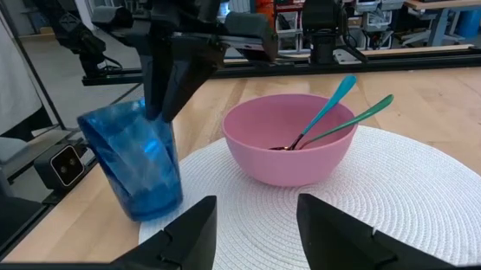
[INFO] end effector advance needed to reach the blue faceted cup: 6.0 inches
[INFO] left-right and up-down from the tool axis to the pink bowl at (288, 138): 2.7 inches right; 2.1 inches down
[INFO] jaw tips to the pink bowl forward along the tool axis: 10.7 inches
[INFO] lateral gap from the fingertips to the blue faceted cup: 3.8 inches left
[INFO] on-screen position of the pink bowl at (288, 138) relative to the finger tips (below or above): above
